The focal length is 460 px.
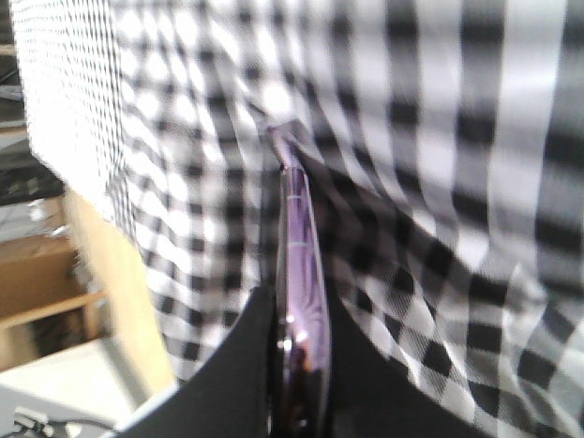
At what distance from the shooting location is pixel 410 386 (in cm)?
7.5

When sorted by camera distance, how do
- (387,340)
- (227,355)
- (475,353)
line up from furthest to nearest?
(387,340) → (475,353) → (227,355)

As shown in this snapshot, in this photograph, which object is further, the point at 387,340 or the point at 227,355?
the point at 387,340

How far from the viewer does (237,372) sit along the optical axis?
0.260 feet

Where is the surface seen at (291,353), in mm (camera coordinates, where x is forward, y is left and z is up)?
(92, 0, -26)

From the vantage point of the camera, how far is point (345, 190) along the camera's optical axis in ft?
0.62

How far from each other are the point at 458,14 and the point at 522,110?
0.03 metres

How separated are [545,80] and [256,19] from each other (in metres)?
0.12

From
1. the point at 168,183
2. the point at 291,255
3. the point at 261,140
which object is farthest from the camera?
the point at 168,183

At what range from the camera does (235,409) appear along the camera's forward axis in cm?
6.8

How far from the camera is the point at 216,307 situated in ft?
0.93

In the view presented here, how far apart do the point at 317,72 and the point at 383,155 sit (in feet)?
0.13

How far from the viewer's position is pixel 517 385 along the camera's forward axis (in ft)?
0.49

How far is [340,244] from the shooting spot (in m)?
0.20

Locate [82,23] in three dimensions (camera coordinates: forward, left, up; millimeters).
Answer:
(620, 281, 262)

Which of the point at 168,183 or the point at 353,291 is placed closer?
the point at 353,291

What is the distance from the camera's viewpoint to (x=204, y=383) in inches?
2.99

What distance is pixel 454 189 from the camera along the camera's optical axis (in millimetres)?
138

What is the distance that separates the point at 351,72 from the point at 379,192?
47 mm

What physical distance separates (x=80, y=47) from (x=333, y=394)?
2.287 ft

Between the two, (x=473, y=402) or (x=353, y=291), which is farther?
(x=353, y=291)

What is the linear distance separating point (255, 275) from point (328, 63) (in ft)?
0.47

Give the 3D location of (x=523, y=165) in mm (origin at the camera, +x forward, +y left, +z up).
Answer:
(115, -57, 13)
